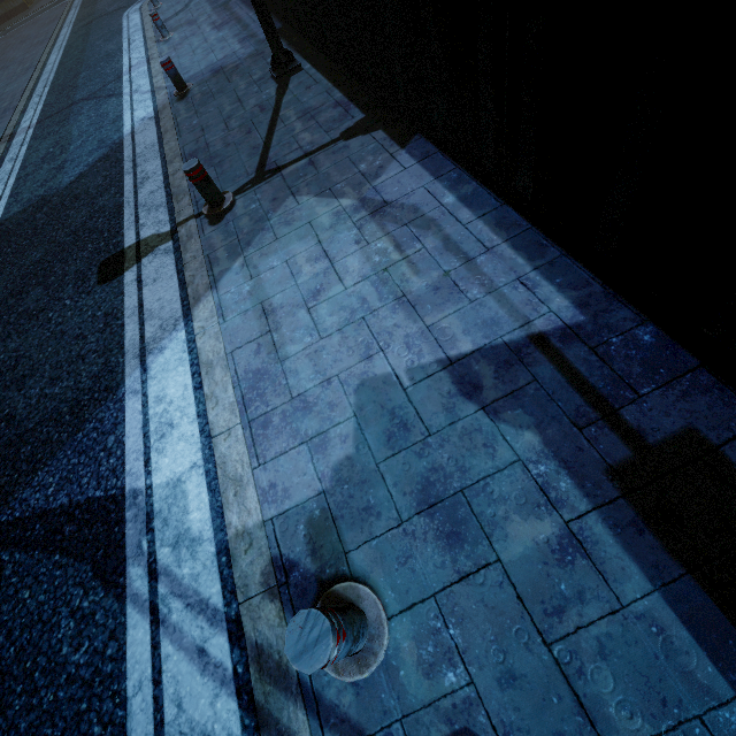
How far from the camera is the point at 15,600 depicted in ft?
9.30

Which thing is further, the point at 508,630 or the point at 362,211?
the point at 362,211

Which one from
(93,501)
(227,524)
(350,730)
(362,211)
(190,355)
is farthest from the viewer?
(362,211)

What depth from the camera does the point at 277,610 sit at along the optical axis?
2254mm

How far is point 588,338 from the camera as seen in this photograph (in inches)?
101

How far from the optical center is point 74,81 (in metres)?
11.4

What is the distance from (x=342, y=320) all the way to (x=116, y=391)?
242 centimetres

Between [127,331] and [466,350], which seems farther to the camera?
[127,331]

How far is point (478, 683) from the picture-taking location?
1.84m

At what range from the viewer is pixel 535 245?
10.2 ft

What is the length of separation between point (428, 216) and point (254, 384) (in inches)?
92.2

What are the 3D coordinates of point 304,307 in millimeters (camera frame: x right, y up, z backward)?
(-612, 579, -3531)

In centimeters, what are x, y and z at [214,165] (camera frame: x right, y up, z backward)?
(-235, 311, -564)

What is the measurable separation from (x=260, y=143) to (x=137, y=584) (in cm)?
575

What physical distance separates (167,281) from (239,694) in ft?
13.5

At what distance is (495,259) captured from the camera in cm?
316

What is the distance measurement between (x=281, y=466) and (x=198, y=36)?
12.5 m

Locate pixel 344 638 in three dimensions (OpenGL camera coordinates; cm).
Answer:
(-11, -126, -171)

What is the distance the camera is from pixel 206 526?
2725 mm

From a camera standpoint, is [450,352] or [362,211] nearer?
[450,352]

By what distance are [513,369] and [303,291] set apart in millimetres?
2118

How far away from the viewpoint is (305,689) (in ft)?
6.68

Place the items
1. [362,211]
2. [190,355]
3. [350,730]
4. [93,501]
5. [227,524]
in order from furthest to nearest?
[362,211], [190,355], [93,501], [227,524], [350,730]
